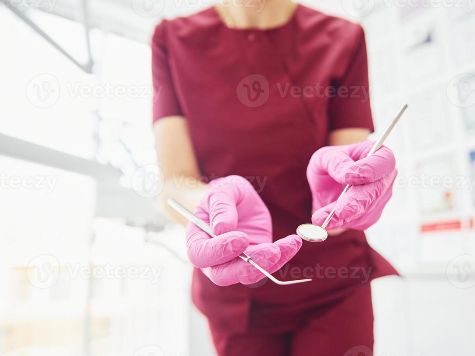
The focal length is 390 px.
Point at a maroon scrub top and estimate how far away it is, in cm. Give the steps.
Pixel: (270, 135)
Endpoints: (212, 7), (304, 302)
Size in the image = sqrt((304 - 212)^2 + (302 - 7)^2) = 309 px
Actual size ≈ 57.7 cm
Distance = focal length * actual size / size in the image = 390 * 57.7 / 309 = 72.8 cm
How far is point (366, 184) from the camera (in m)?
0.552
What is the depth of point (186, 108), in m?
0.722
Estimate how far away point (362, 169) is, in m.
0.536
